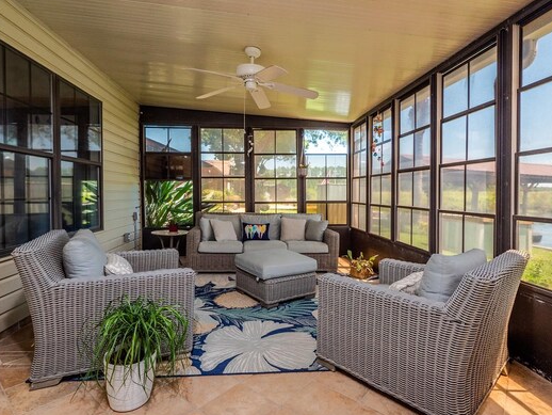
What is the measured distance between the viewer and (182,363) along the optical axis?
2173mm

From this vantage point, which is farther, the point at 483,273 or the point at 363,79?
the point at 363,79

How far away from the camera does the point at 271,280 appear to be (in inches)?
126

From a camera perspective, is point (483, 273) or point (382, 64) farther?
point (382, 64)

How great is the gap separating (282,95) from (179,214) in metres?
2.85

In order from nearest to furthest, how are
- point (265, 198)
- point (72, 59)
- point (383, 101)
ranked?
point (72, 59), point (383, 101), point (265, 198)

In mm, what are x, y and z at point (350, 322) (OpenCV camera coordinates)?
(473, 733, 1965)

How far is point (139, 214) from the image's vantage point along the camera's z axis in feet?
18.1

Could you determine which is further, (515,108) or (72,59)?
(72,59)

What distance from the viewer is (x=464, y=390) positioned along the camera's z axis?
1530 millimetres

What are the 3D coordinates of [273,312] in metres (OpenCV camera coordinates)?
(-0.03, 1.05, 3.10)

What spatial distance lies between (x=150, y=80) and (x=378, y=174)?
358cm

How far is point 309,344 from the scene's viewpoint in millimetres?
2460

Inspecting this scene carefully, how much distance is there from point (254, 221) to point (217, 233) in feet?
2.11

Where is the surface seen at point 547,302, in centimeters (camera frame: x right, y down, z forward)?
(182, 63, 205)

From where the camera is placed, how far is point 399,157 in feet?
13.5

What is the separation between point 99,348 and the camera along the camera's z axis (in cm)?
164

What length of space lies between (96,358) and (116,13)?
2.67m

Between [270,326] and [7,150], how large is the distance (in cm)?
270

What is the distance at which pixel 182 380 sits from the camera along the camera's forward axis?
1.99 m

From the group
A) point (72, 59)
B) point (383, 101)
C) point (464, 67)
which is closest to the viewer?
point (464, 67)

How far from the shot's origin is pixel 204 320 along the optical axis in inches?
114

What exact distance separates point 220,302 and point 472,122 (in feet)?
10.1
